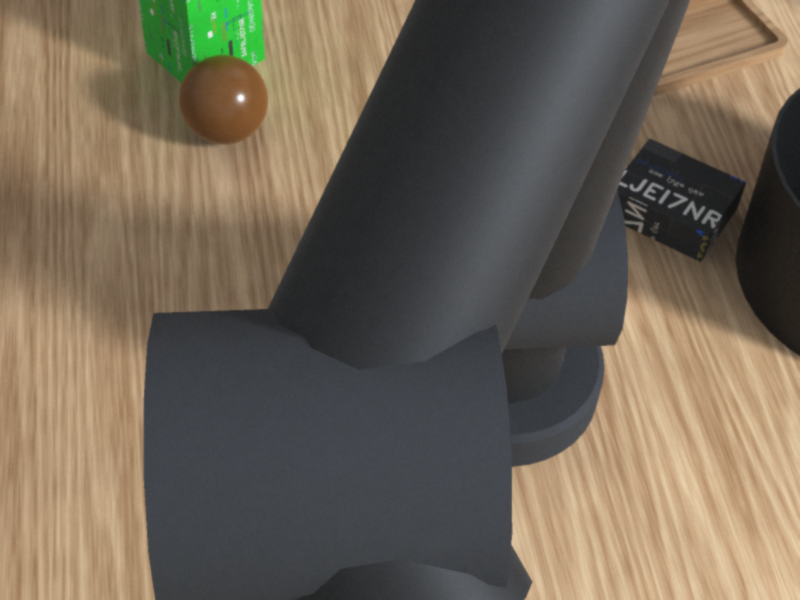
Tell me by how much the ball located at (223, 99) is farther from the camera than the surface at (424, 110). 55.5 cm.
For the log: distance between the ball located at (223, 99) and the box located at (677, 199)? 33.6 cm.
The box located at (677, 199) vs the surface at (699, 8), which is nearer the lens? The box located at (677, 199).
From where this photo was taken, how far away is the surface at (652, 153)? 98.3 cm.
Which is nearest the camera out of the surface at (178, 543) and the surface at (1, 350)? The surface at (178, 543).
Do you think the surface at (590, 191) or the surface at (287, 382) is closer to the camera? The surface at (287, 382).
